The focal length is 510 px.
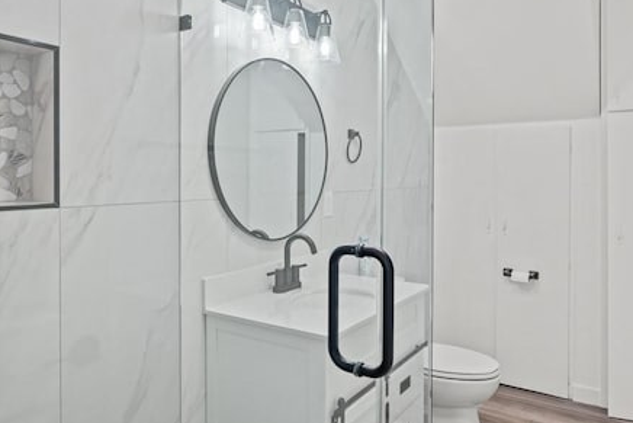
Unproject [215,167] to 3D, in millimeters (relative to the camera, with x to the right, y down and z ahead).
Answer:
(-294, -128, 1493)

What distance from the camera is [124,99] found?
1380mm

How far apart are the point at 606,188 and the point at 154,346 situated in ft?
8.54

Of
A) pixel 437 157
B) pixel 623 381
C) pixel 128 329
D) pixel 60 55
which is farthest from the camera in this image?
pixel 437 157

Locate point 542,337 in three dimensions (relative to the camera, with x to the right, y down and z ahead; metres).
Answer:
(1.37, 0.76, 3.16)

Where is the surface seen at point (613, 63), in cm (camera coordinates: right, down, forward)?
(166, -83, 279)

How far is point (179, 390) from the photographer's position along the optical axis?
157cm

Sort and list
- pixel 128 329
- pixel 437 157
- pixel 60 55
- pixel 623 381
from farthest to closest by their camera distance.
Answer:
pixel 437 157 → pixel 623 381 → pixel 128 329 → pixel 60 55

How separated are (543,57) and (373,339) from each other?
225cm

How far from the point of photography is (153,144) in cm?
145

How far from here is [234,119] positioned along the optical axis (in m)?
1.41

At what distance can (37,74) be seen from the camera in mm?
1160

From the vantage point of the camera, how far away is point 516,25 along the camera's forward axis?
2.68m

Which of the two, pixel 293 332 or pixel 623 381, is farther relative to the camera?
pixel 623 381

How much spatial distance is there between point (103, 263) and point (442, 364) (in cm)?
175

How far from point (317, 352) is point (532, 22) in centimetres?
221

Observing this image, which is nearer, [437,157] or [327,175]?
[327,175]

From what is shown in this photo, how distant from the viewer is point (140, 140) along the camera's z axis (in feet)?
4.67

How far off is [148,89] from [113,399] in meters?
0.85

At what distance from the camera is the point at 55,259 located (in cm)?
124

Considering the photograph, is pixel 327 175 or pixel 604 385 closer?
pixel 327 175

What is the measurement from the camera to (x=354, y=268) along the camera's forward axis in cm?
122

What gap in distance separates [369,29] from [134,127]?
697mm
